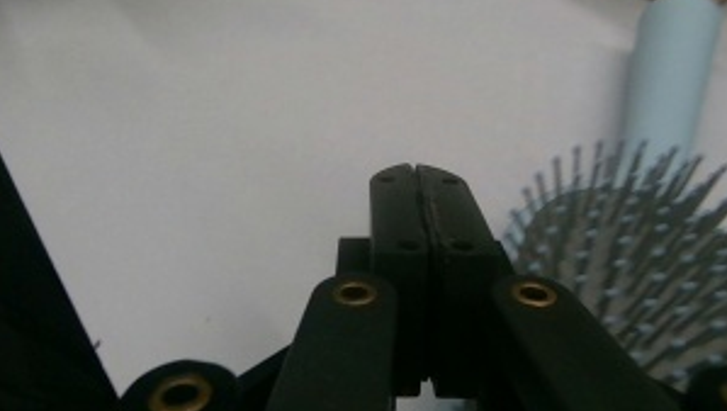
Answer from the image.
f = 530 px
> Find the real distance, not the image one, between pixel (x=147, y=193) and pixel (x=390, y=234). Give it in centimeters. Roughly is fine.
The distance of pixel (x=147, y=193) from pixel (x=390, y=234) is about 13 centimetres.
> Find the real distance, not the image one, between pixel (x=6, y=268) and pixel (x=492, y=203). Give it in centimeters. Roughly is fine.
The distance of pixel (x=6, y=268) from pixel (x=492, y=203) is about 20 centimetres.
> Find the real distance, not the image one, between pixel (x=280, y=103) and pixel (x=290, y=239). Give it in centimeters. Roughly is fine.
The distance of pixel (x=280, y=103) from pixel (x=290, y=239) is about 7 centimetres.
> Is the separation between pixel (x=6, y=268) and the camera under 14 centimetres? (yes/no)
No.
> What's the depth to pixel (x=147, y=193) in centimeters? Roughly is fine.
The image puts pixel (x=147, y=193) at a depth of 18 centimetres.
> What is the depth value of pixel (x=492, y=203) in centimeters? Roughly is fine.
Along the camera's viewing axis, pixel (x=492, y=203) is 18 centimetres out.
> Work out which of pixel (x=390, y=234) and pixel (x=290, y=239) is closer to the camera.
Between pixel (x=390, y=234) and pixel (x=290, y=239), the lens is nearest to pixel (x=390, y=234).
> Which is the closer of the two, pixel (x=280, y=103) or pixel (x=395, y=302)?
Between pixel (x=280, y=103) and pixel (x=395, y=302), the lens is nearest to pixel (x=395, y=302).
